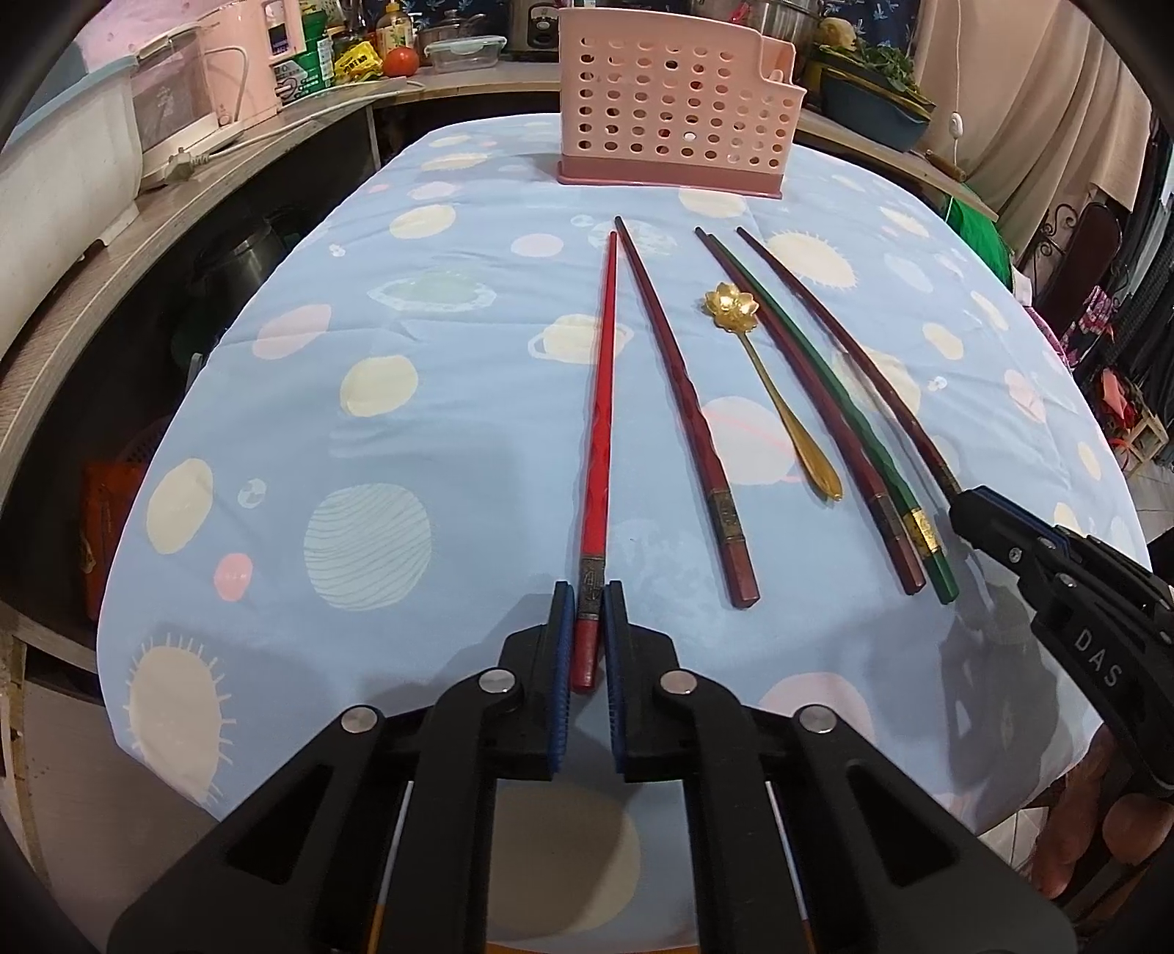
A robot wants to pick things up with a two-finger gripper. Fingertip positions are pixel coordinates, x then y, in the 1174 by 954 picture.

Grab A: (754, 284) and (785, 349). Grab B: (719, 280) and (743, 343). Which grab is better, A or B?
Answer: B

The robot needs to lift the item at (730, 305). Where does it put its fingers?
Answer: [[678, 304], [779, 314]]

